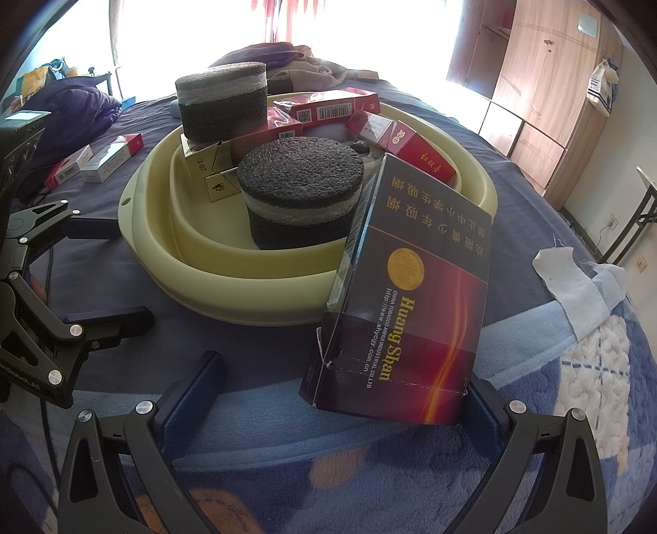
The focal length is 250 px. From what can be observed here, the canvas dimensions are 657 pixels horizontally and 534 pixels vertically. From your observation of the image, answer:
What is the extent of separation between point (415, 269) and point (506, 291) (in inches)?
4.51

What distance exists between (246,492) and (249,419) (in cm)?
3.5

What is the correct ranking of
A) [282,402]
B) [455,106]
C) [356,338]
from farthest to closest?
1. [455,106]
2. [282,402]
3. [356,338]

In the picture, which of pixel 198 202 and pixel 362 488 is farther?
pixel 198 202

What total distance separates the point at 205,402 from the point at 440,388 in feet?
0.295

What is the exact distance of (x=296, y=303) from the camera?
89 mm

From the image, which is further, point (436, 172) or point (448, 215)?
point (436, 172)

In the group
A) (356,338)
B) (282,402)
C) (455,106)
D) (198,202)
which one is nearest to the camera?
(356,338)

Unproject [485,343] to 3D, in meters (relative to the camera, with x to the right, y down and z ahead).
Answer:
(0.090, 0.042, 0.123)

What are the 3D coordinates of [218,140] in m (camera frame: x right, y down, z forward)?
(-0.077, -0.090, 0.155)

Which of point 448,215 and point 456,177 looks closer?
point 448,215

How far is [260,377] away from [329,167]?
0.108 meters

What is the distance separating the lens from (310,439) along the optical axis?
0.299 ft

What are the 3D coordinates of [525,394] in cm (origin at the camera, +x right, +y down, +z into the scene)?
(11.0, 6.9, 9.9)

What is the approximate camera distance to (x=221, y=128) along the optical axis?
0.153m

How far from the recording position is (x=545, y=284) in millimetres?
149

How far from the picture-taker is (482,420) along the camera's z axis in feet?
0.209

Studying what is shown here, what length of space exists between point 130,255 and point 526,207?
380mm

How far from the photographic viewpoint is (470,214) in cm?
10.0

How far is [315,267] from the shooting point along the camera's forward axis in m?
0.114

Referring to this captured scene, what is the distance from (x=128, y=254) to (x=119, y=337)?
0.271 ft

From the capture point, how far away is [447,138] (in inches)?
7.42

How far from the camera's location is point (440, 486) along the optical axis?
76 millimetres
